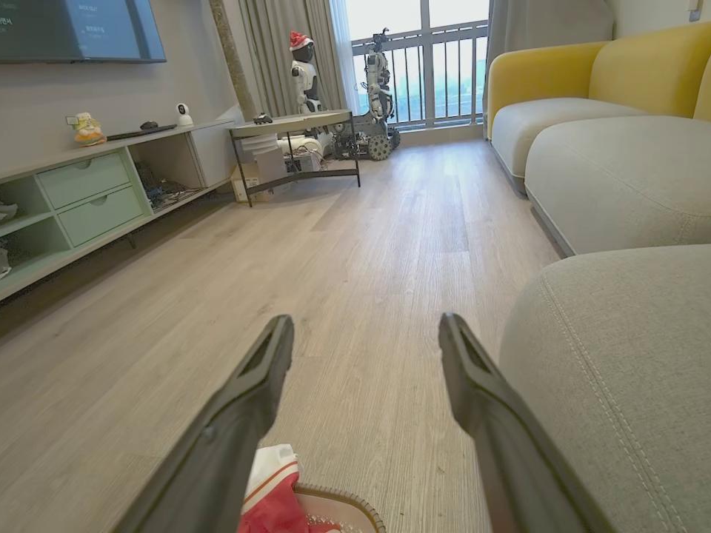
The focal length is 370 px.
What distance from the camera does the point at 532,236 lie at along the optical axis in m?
1.340

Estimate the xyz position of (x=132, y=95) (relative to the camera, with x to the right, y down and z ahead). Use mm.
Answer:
(-1321, -1019, 2168)

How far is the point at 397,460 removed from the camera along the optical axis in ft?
2.076

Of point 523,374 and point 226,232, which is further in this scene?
point 226,232

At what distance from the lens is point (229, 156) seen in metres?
2.309

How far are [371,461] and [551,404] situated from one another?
40.6 cm

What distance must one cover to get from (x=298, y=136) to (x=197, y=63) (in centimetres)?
90.0

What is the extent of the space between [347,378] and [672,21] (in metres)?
2.576

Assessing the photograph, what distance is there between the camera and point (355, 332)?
3.215 feet

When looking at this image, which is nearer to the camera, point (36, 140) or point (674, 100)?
point (674, 100)

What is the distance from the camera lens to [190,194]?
2.055 m

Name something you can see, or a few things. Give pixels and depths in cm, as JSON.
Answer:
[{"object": "small table", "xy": [309, 121], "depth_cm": 220.4}, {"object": "clothing", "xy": [271, 495], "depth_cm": 43.1}, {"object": "seat", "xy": [675, 356], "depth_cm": 28.3}]

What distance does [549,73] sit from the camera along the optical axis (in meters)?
2.375

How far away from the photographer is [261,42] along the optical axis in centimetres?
331.7

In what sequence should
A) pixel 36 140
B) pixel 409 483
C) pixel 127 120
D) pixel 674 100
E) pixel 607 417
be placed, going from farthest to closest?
pixel 127 120
pixel 36 140
pixel 674 100
pixel 409 483
pixel 607 417

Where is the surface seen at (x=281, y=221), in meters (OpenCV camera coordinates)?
(-0.389, -0.236, 1.948)

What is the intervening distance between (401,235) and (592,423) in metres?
1.295

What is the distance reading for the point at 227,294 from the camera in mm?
1296
